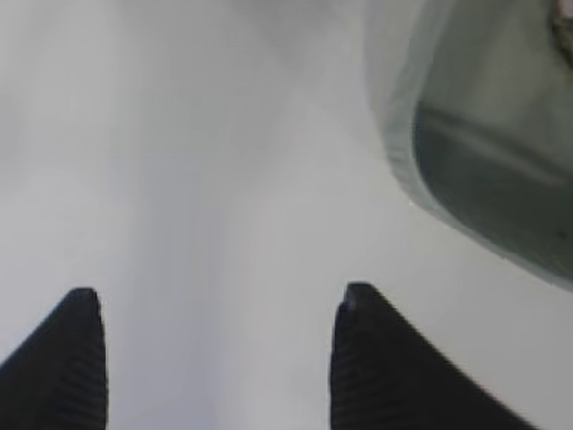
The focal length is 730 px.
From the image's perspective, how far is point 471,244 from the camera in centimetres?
32.5

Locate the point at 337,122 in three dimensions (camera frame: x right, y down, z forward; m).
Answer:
(0.022, -0.040, 0.317)

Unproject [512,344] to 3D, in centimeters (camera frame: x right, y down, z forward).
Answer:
(9.5, 5.4, 32.8)

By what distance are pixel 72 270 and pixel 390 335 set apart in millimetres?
237

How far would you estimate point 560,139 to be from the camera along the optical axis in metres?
0.322

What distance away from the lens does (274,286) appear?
0.319m

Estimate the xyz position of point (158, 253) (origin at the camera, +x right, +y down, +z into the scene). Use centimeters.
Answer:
(-5.5, 1.7, 31.5)

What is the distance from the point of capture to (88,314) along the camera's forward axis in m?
0.105

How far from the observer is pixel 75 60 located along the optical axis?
307 millimetres

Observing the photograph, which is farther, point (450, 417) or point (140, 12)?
point (140, 12)

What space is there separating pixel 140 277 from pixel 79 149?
62 mm

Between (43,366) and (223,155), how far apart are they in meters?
0.228

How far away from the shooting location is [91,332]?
0.105 meters

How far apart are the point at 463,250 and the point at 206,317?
0.375ft

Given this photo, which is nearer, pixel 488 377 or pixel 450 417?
pixel 450 417

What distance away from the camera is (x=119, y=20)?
30.8cm

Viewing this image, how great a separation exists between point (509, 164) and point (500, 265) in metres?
0.043

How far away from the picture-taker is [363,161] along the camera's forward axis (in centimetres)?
31.9

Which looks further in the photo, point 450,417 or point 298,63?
point 298,63

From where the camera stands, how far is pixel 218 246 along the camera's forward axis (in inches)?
12.46

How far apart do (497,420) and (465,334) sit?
251 mm
